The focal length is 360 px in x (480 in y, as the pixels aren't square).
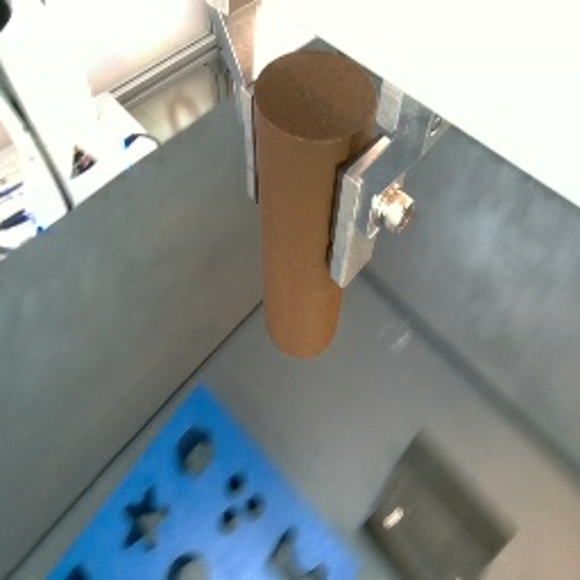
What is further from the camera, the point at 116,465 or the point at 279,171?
the point at 116,465

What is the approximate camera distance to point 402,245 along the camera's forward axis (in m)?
0.520

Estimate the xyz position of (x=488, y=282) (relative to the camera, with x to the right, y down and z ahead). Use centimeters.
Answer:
(27.0, -1.0, 46.4)

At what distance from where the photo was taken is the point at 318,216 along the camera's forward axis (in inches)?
5.03

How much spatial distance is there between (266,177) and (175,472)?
32.4 cm

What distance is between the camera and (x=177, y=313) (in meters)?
0.457

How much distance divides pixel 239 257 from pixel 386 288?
22.6 cm

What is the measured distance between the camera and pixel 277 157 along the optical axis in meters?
0.117

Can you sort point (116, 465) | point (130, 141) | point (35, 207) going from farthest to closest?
1. point (130, 141)
2. point (35, 207)
3. point (116, 465)

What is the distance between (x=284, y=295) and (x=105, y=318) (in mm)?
325

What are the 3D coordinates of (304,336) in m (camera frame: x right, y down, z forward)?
(0.011, 0.016, 0.175)

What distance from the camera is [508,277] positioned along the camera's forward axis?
45.0 cm

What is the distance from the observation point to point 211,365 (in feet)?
1.596

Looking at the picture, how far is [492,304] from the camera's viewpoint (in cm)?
46.3

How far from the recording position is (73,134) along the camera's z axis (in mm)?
469

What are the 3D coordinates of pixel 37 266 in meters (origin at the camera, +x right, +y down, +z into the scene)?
(-0.258, -0.021, 0.369)

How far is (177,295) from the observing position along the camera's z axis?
456 mm

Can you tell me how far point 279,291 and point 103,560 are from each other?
0.319 m

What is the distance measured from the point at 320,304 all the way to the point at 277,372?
1.091 feet

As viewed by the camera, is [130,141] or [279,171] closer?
[279,171]

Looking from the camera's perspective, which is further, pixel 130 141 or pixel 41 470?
pixel 130 141

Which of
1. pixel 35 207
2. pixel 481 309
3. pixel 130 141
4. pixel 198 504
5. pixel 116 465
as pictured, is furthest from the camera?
pixel 130 141

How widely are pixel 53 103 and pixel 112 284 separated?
18.9cm
